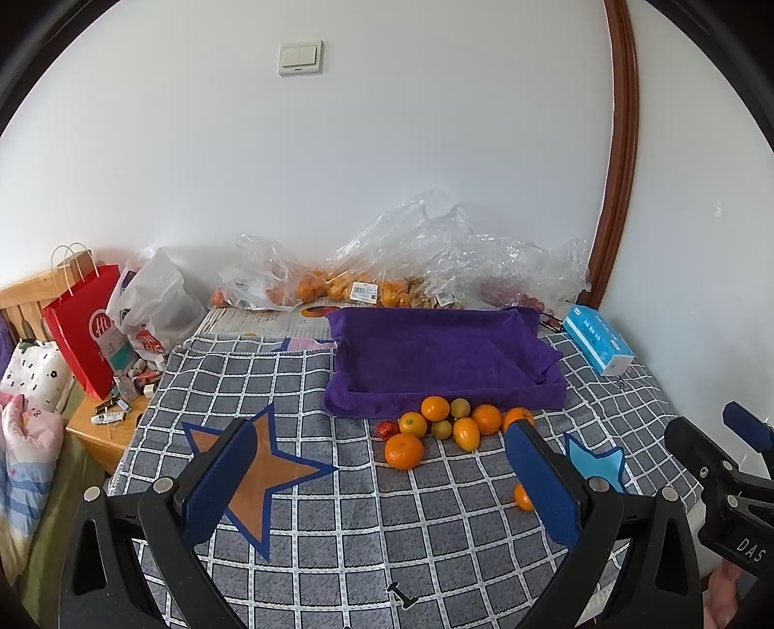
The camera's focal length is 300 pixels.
Is the blue tissue pack closer to the image's left edge than to its right edge?
1: no 2: yes
1

Were the photo reflected across its vertical midline, where would the blue tissue pack end up, right or left?
1: left 2: right
1

